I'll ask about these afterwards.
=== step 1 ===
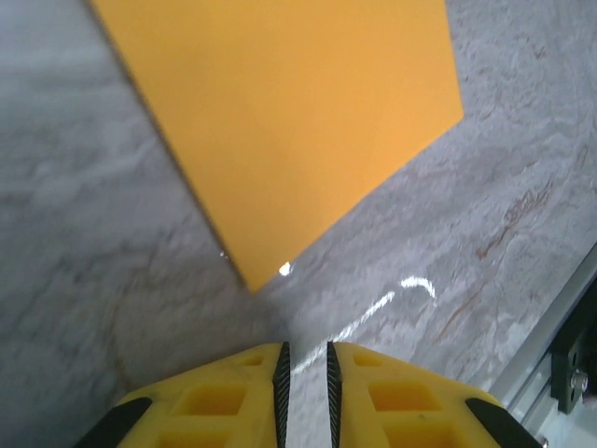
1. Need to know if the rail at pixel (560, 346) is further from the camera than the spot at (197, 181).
Yes.
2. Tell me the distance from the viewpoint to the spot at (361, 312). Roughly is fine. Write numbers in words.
One hundred thirteen millimetres.
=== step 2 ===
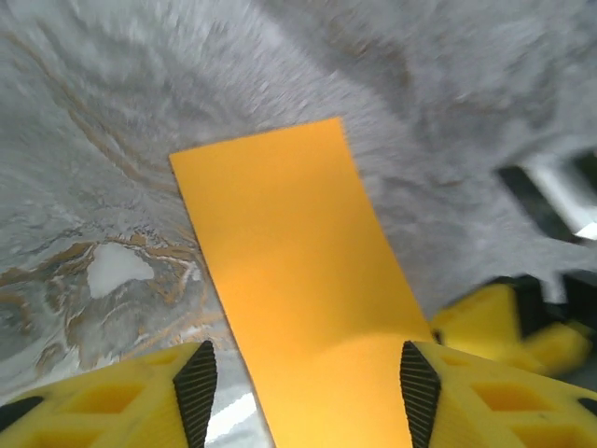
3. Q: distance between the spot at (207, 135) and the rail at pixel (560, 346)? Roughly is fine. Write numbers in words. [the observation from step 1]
Two hundred seventy-three millimetres.
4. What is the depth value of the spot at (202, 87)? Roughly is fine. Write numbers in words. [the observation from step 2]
One hundred fifty-four millimetres.
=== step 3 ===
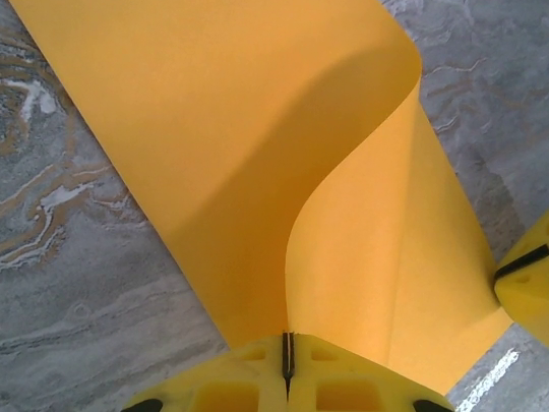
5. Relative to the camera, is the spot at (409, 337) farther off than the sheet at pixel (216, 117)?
Yes.
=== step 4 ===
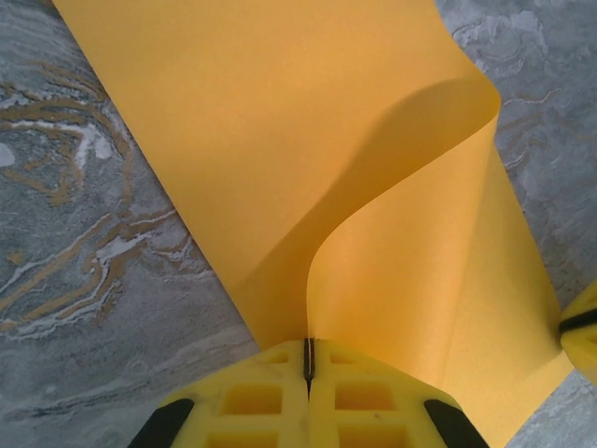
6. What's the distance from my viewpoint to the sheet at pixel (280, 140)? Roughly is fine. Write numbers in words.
Ninety-two millimetres.
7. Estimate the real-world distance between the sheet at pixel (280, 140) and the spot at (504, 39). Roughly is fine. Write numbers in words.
Eighty-seven millimetres.
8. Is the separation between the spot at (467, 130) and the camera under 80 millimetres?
No.
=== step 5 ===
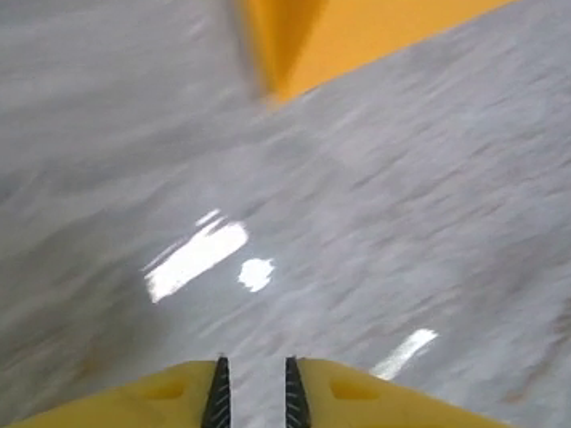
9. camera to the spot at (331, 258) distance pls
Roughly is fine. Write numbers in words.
One hundred thirty millimetres.
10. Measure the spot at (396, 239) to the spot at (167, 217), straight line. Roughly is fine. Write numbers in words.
Fifty-seven millimetres.
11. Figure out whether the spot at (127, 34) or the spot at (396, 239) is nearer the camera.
The spot at (127, 34).
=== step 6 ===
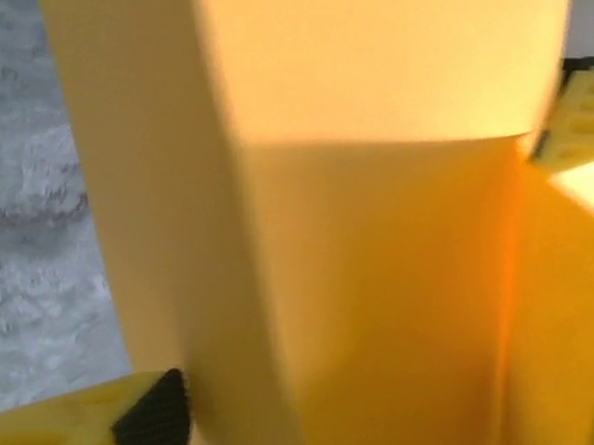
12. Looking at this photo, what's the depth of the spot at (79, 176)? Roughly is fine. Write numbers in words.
Four hundred seventy-nine millimetres.
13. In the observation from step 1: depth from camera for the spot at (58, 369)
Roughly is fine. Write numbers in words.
Sixty-four millimetres.
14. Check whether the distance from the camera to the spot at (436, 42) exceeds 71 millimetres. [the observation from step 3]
Yes.
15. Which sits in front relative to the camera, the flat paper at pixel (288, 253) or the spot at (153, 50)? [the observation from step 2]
The spot at (153, 50).
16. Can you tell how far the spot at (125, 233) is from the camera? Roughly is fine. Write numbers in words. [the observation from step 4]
Eighty-one millimetres.
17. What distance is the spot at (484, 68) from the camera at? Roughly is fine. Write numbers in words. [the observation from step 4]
One hundred seventeen millimetres.
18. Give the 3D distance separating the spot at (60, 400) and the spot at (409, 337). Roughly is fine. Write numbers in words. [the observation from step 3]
One hundred one millimetres.
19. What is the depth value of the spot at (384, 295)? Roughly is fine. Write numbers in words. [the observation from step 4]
One hundred one millimetres.
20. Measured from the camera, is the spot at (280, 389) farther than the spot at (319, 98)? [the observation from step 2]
No.
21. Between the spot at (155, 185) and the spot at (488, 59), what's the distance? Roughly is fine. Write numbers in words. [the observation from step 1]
One hundred twenty-six millimetres.
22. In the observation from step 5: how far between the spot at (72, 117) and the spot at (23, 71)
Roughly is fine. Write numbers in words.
Ten millimetres.
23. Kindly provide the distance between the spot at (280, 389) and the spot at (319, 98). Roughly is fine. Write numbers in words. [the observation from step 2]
One hundred forty-four millimetres.
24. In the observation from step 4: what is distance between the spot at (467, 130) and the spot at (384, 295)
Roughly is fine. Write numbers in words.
Fifty-seven millimetres.
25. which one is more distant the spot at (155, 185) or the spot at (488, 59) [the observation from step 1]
The spot at (488, 59).
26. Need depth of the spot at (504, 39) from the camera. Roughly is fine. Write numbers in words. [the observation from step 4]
One hundred twenty millimetres.
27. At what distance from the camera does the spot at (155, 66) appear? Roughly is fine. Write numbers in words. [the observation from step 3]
One hundred three millimetres.
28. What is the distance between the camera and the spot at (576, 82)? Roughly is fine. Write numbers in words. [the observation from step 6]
One hundred twenty-three millimetres.
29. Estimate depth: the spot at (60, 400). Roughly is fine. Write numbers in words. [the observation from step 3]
Ninety-two millimetres.
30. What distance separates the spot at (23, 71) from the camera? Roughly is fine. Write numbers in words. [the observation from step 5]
Eighty-six millimetres.
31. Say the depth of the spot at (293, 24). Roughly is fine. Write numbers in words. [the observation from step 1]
Eighty-one millimetres.
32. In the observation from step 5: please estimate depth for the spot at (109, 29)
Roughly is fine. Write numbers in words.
Ninety-three millimetres.
